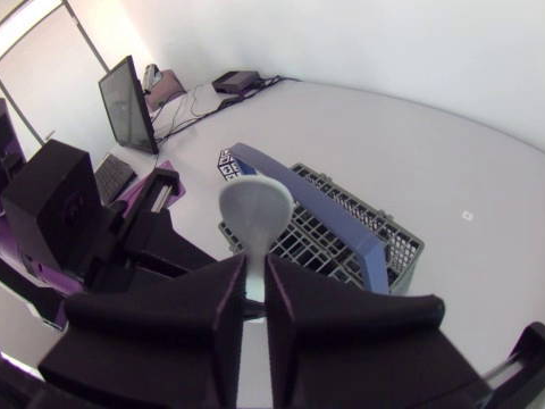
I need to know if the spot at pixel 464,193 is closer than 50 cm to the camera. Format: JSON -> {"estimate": true}
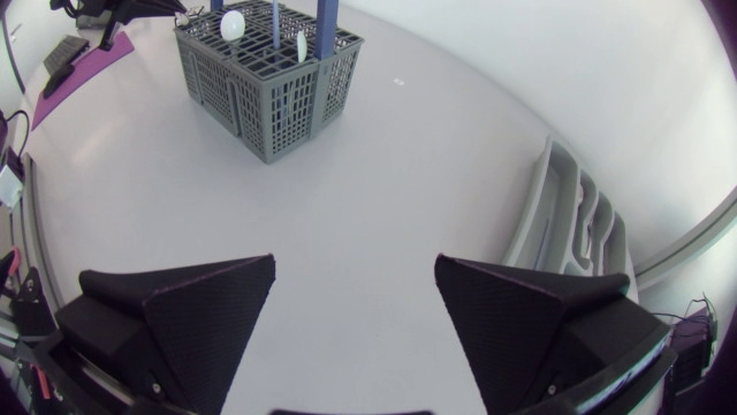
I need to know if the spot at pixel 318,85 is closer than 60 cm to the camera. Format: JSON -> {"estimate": true}
